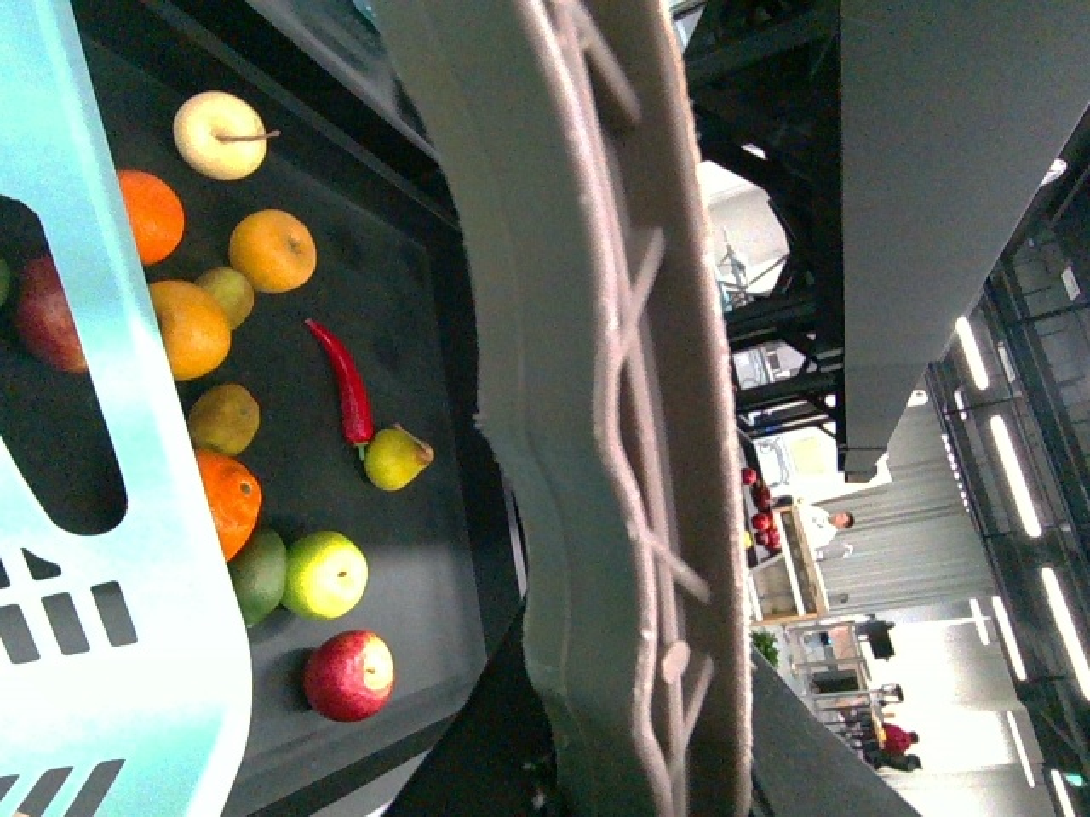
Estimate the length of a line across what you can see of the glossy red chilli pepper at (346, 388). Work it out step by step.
Real span ≈ 14.2 cm
Endpoints: (325, 325), (365, 443)
Span in the image = √((365 - 325)² + (443 - 325)²) = 125 px
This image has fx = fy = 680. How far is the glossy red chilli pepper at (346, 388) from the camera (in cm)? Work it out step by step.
Depth = focal length · real span / span in the image = 680 · 14.2 / 125 = 77.2 cm
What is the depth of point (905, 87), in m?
0.287
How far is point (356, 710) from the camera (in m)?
0.603
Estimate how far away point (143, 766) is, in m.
0.195
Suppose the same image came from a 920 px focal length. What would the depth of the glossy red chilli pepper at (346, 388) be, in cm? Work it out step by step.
Depth = focal length · real span / span in the image = 920 · 14.2 / 125 = 104.5 cm
